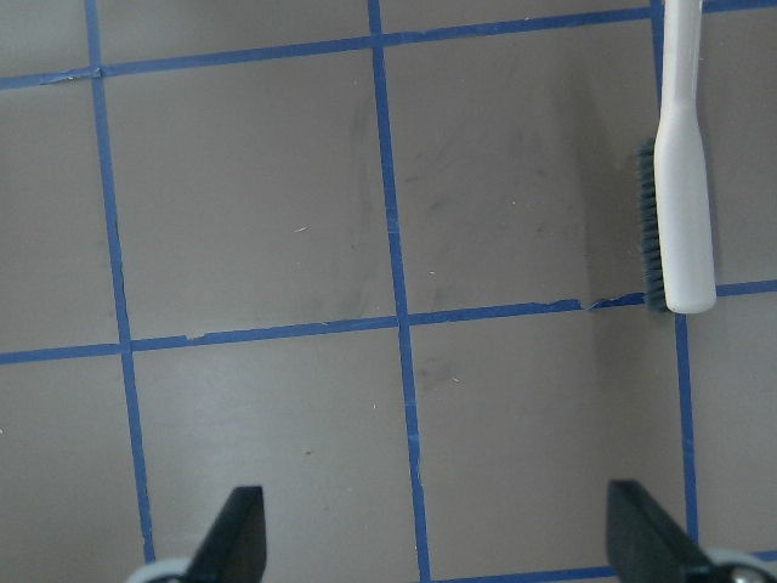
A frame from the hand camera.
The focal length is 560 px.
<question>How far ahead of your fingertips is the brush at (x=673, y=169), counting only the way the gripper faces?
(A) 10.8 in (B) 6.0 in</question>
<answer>(A)</answer>
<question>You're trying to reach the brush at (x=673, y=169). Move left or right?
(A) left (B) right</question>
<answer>(B)</answer>
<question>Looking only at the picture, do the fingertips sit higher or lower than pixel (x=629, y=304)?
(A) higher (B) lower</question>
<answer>(B)</answer>
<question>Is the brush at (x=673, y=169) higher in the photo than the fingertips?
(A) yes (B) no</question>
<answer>(A)</answer>
